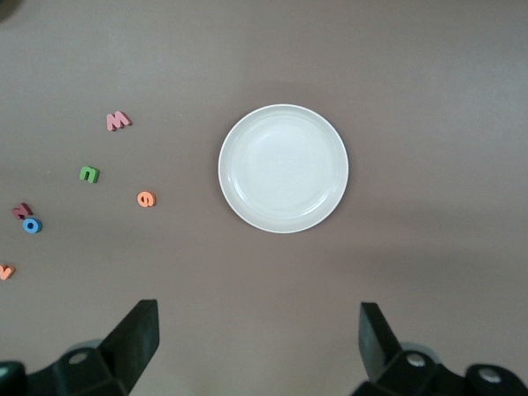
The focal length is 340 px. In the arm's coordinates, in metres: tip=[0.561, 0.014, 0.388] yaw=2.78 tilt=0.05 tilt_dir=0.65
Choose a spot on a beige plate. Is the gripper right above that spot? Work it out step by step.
Beige plate: at (282, 169)
Where the gripper would land: (281, 184)
Error right in the image ≈ 0.002 m
Error up in the image ≈ 0.024 m
Image right, in the arm's axes = (cos(yaw), sin(yaw)) = (cos(2.78), sin(2.78)) = (-0.935, 0.354)
Image up, in the arm's axes = (-sin(yaw), cos(yaw)) = (-0.354, -0.935)
Move = error right × image right + error up × image up = 0.002 × (-0.935, 0.354) + 0.024 × (-0.354, -0.935) = (-0.010, -0.022) m
New position = tip + move = (0.561, 0.014) + (-0.010, -0.022) = (0.551, -0.008) m
Distance to move = √((-0.010)² + (-0.022)²) = 0.024 m
Lined up (within 0.02 m)? 0.024 ≥ 0.02, so no
